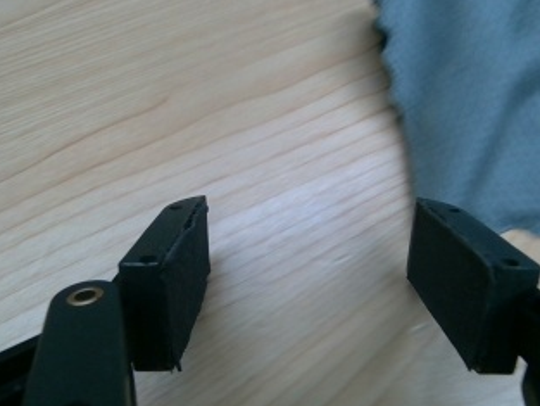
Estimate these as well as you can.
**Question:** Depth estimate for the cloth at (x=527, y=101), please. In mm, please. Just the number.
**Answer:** 119

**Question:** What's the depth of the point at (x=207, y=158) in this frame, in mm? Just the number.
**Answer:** 129

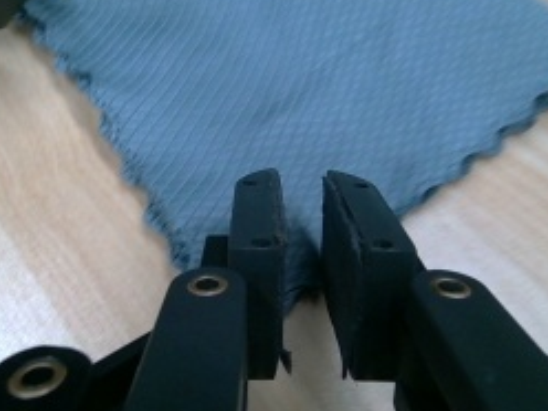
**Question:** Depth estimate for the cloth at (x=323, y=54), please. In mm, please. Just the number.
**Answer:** 134

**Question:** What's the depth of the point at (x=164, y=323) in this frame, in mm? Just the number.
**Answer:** 60

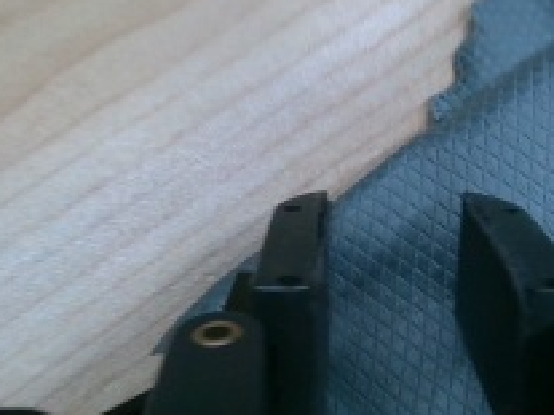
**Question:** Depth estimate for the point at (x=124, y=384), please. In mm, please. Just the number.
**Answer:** 115

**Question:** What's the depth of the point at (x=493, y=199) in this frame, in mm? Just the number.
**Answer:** 94

